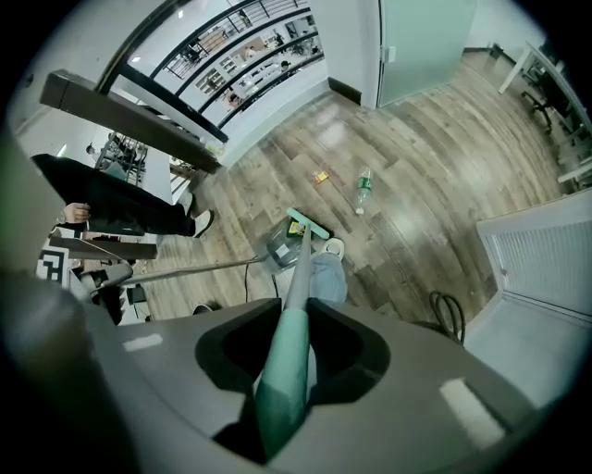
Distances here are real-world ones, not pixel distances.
distance between pixel (220, 198) and pixel (418, 235)	51.9 inches
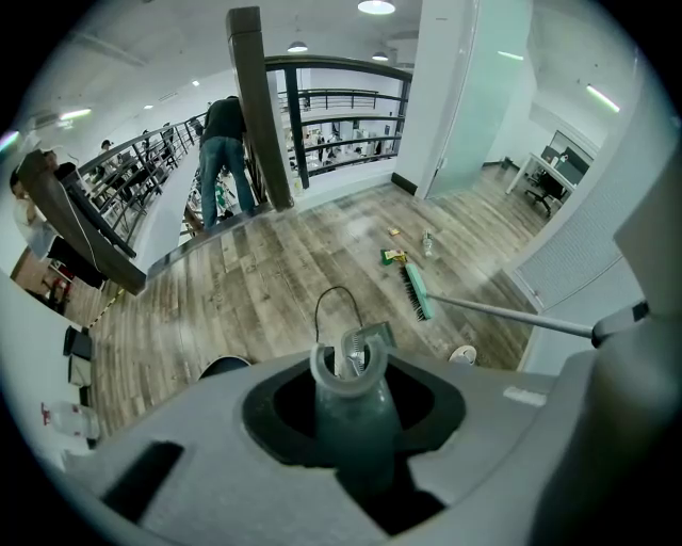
distance between pixel (338, 217) and pixel (346, 315)	30.0 inches
